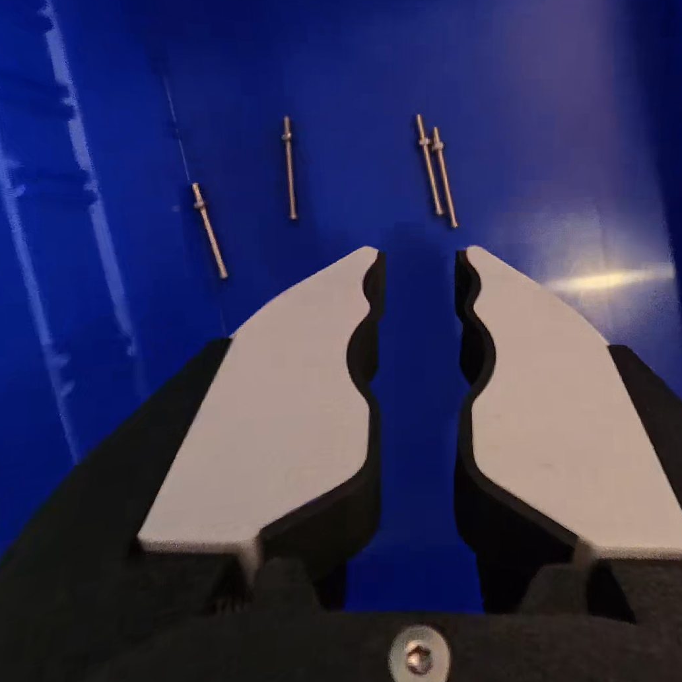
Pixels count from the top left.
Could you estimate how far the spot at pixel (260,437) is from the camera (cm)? 8.1 centimetres.
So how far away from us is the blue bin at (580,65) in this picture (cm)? Close to 16.8 centimetres.
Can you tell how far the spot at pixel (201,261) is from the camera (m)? Estimated at 0.205 metres.
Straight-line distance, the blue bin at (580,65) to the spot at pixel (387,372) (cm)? roughly 13.1 centimetres
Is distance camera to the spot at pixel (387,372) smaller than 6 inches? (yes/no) No.
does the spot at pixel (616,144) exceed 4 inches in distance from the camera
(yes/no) Yes.
